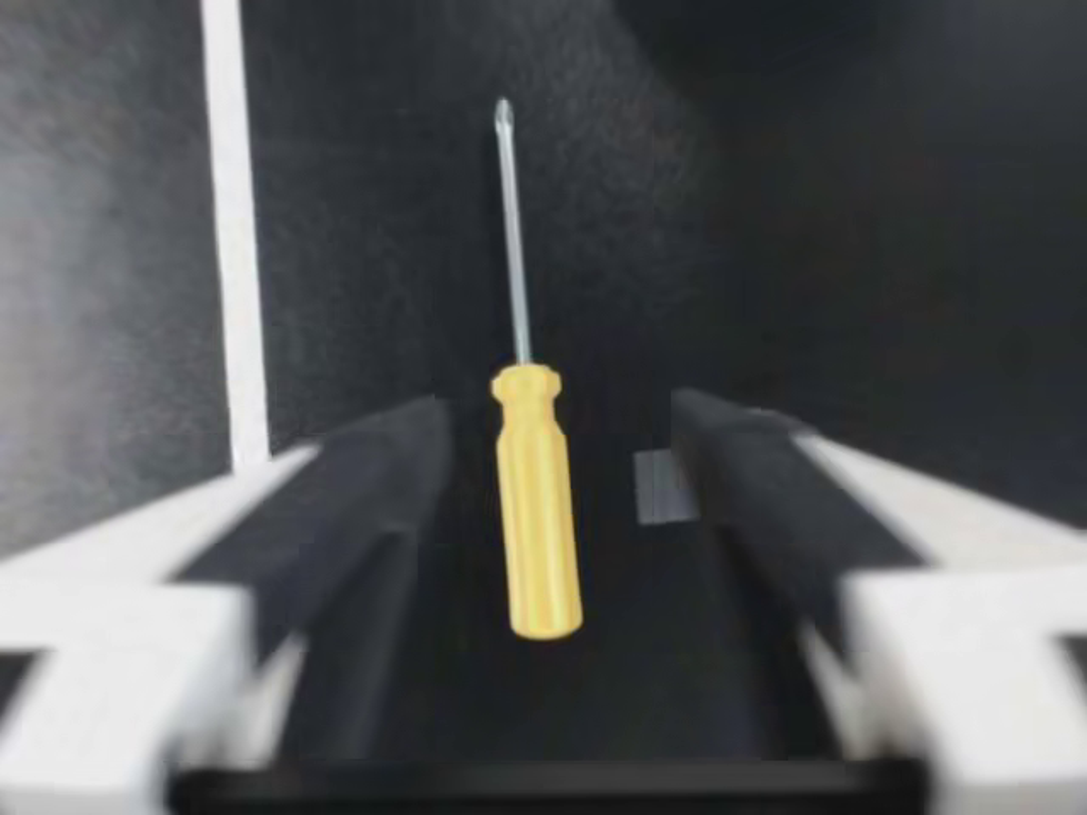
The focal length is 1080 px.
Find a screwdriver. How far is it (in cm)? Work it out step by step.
Position in the image: (529, 382)
Edge pixels: (500, 99), (547, 638)
Span in pixels = √((547 - 500)² + (638 - 99)²) = 541 px
Real span ≈ 14.1 cm
Depth = focal length · real span / span in pixels = 1080 · 14.1 / 541 = 28.1 cm
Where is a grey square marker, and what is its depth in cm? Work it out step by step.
Position in the image: (661, 486)
Edge pixels: (659, 449), (667, 523)
Span in pixels = √((667 - 659)² + (523 - 449)²) = 74 px
Real span ≈ 2.0 cm
Depth = focal length · real span / span in pixels = 1080 · 2.0 / 74 = 29.2 cm
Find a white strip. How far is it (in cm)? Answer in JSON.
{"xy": [230, 223], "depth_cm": 28.0}
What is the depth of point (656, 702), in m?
0.278
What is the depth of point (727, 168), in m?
0.291
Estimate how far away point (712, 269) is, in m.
0.288
